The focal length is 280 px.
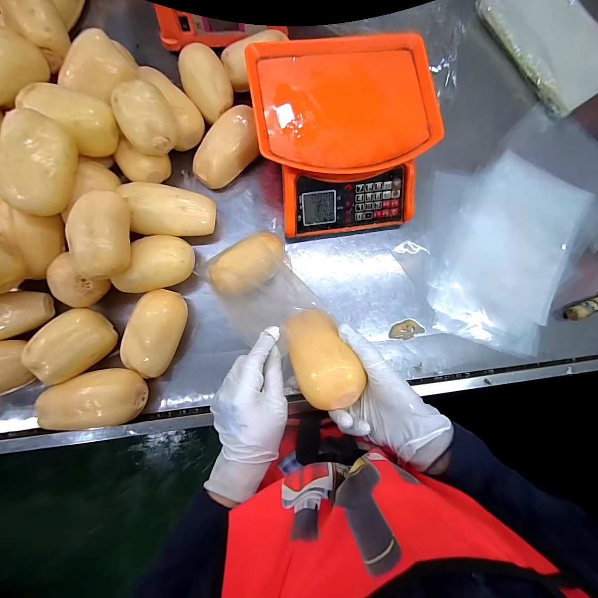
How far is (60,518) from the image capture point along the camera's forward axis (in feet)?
3.87

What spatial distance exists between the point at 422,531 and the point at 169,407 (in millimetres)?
426

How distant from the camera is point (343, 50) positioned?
456 mm

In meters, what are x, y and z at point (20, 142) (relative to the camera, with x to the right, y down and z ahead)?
(-0.347, -0.195, 0.355)

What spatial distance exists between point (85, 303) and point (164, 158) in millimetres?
265

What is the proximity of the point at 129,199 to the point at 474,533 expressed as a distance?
1.809 ft

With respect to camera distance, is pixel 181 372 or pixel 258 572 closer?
pixel 258 572

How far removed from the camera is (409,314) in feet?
1.76

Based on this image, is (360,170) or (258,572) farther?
(360,170)

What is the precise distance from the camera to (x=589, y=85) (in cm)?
57.0

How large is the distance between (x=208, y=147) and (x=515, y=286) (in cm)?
61.4

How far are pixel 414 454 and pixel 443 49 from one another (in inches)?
29.11

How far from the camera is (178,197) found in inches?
18.05

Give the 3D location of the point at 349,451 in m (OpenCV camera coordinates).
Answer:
(0.067, 0.200, 0.372)

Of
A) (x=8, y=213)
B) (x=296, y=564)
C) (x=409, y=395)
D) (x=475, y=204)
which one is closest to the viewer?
(x=296, y=564)

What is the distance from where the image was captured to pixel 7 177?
36.1 centimetres

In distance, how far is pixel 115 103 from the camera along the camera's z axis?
40.6 centimetres

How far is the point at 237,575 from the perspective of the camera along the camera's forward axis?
19.5 cm

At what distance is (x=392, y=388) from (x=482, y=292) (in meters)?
0.37

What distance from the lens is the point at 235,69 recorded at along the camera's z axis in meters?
0.50

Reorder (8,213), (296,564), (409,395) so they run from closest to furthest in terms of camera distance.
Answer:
1. (296,564)
2. (409,395)
3. (8,213)

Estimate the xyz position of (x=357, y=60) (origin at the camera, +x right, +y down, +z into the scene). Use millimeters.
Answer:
(94, -380, 454)
